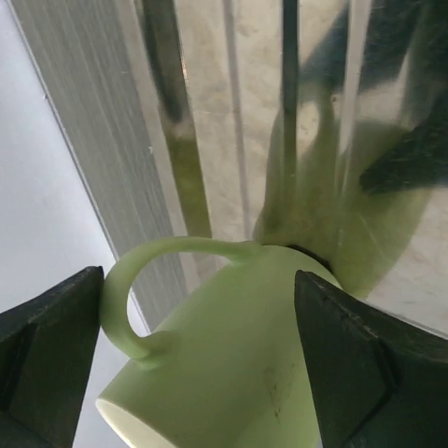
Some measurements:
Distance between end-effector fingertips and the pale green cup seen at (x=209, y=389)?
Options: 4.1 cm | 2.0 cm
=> 4.1 cm
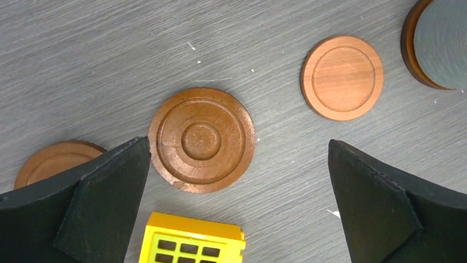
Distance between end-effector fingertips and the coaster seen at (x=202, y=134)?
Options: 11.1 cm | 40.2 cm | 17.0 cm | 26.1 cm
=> 17.0 cm
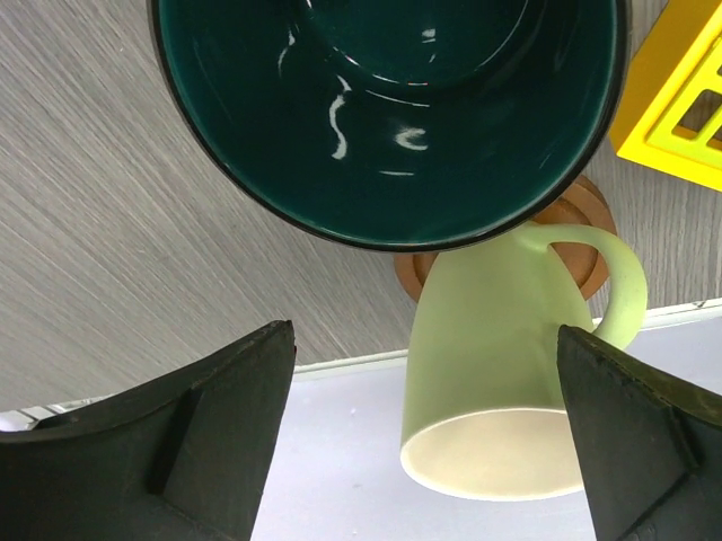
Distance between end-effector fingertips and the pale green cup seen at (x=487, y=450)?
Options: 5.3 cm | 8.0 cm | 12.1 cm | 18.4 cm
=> 8.0 cm
